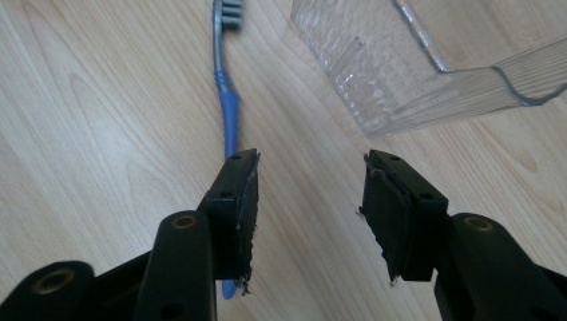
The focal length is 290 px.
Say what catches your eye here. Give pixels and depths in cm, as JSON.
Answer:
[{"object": "container", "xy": [416, 60], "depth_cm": 11.0}, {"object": "toothbrush", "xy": [229, 87], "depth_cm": 17.0}]

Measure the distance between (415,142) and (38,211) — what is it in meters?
0.229

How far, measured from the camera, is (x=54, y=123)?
163 mm

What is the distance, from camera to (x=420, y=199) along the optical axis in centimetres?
7.1

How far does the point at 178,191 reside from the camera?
170 millimetres

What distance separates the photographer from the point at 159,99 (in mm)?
172

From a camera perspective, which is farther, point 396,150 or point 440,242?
point 396,150

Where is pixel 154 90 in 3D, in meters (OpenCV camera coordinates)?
(-0.076, -0.041, 0.172)

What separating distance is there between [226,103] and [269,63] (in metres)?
0.041

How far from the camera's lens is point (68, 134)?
0.536ft

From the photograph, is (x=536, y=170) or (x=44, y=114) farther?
(x=536, y=170)

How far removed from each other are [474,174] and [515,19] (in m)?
0.119

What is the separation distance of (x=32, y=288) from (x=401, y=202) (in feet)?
0.268

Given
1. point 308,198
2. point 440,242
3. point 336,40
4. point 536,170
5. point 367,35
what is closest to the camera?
point 440,242

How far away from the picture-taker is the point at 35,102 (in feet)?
0.532

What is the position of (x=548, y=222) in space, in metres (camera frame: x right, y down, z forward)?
(0.187, 0.044, 0.204)

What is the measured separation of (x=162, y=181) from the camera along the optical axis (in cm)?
16.9

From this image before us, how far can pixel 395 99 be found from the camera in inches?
5.40
